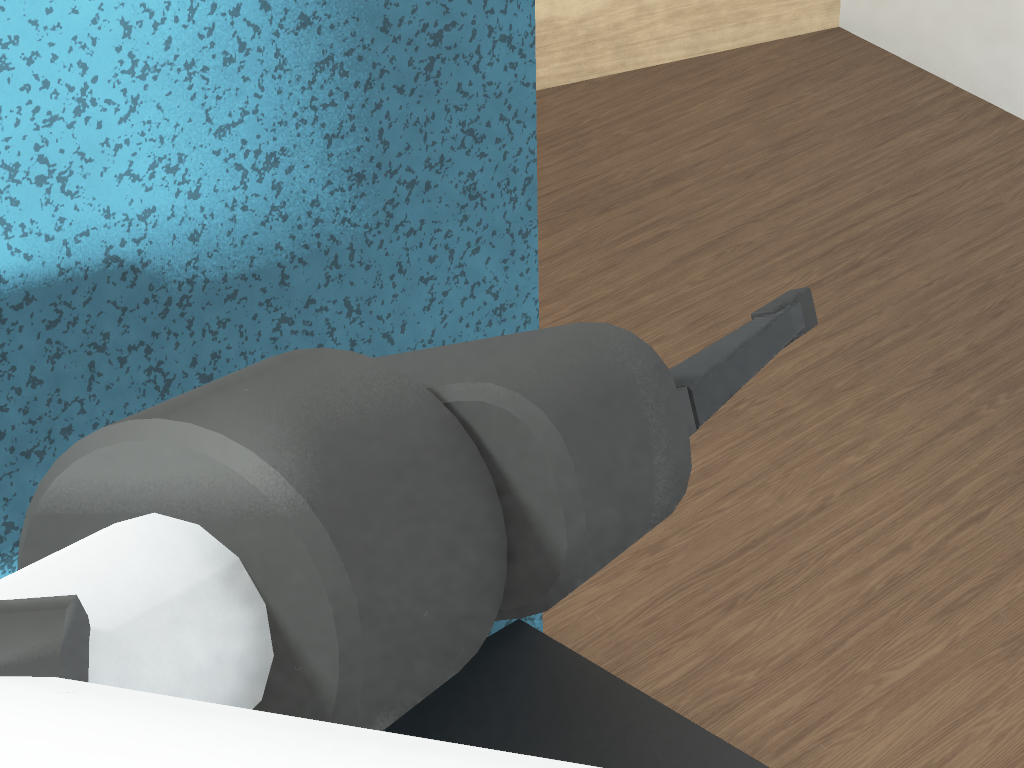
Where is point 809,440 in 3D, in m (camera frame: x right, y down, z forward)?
(0.371, 0.070, 2.572)

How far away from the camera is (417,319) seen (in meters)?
0.65

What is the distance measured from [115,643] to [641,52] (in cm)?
344.3

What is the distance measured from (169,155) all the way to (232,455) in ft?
0.77

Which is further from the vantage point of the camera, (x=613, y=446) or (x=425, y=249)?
(x=425, y=249)

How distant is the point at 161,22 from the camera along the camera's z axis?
54.0 centimetres

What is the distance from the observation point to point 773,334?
499 mm

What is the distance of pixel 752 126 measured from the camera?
3.45 m

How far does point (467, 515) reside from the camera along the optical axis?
1.216ft

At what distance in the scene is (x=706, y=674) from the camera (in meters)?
2.16

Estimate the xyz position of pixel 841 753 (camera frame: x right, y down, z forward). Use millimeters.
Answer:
(328, 367, 2050)

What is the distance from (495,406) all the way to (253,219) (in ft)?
0.73

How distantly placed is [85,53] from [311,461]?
220mm

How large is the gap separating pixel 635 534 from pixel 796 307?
133 mm

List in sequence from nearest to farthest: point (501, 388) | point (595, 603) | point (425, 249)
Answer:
1. point (501, 388)
2. point (425, 249)
3. point (595, 603)

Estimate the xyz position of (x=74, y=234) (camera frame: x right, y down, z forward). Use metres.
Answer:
(-0.115, -0.039, 0.544)

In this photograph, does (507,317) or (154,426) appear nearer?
(154,426)

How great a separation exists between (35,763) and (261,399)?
0.12 metres

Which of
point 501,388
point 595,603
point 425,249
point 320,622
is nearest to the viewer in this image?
point 320,622

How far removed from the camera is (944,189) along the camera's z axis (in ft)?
10.56

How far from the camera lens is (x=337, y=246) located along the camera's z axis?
613 millimetres

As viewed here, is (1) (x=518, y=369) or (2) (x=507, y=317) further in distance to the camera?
(2) (x=507, y=317)

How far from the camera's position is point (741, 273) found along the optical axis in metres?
2.98
